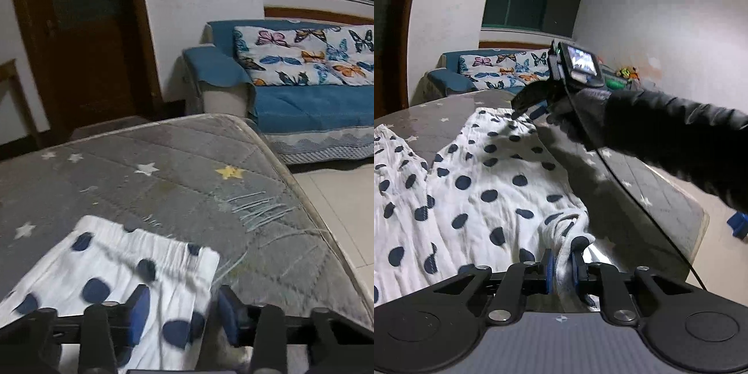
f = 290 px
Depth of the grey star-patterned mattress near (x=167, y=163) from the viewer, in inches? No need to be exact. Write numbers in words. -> twelve inches
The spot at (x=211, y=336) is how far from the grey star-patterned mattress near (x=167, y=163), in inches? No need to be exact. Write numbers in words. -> eight inches
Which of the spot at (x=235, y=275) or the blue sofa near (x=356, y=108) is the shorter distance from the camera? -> the spot at (x=235, y=275)
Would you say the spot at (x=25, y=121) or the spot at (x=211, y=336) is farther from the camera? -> the spot at (x=25, y=121)
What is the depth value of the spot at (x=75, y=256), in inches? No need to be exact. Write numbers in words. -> eight inches
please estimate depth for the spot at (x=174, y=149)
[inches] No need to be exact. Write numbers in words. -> thirteen inches
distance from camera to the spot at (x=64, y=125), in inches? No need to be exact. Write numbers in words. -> eighty-two inches
